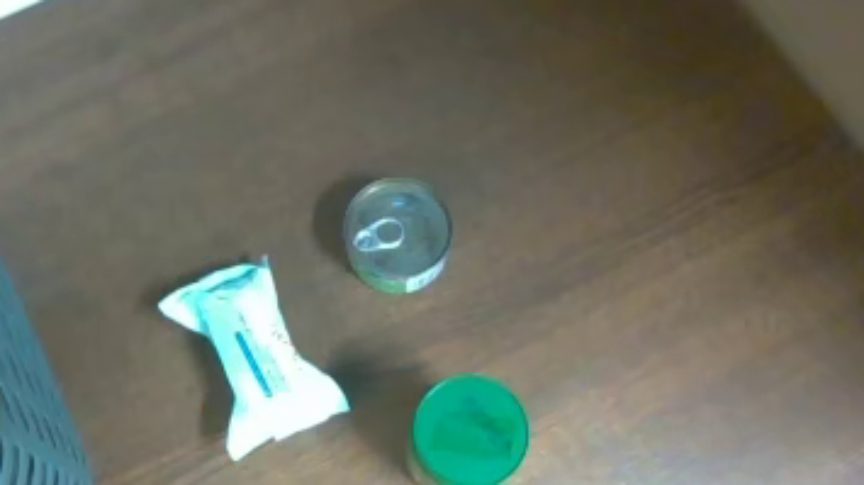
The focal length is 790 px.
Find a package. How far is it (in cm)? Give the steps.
Pixel: (222, 305)
Endpoints: (214, 274), (291, 435)
Size in the image = √((291 − 214)² + (435 − 274)²) = 178 px
Actual size ≈ 12.2 cm
Depth = focal length × actual size ÷ size in the image = 790 × 12.2 ÷ 178 = 54.1 cm
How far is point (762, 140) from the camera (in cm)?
59.9
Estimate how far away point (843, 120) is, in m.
0.599
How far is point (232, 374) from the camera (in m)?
0.508
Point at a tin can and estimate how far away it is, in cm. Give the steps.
Pixel: (395, 218)
Endpoints: (397, 179), (397, 293)
Size in the image = 293 − 179 = 114 px
Actual size ≈ 8.0 cm
Depth = focal length × actual size ÷ size in the image = 790 × 8.0 ÷ 114 = 55.4 cm
